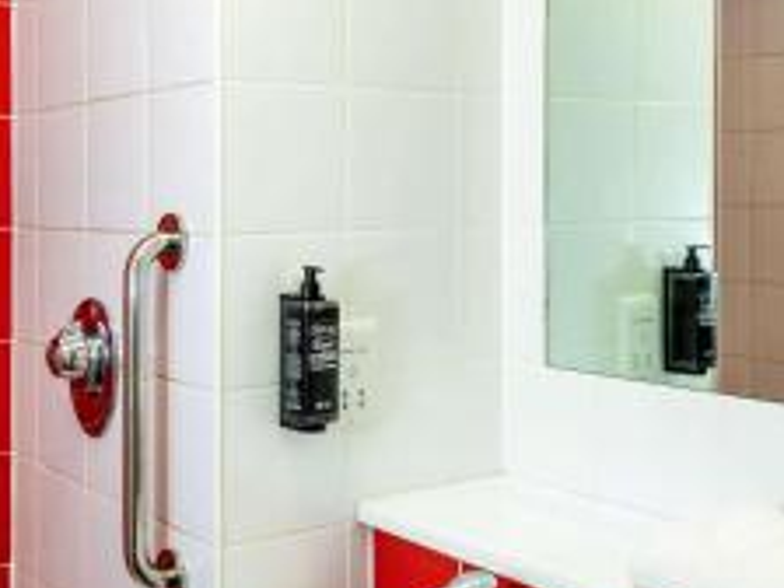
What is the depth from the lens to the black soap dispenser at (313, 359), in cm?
134.6
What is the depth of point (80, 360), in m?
1.618
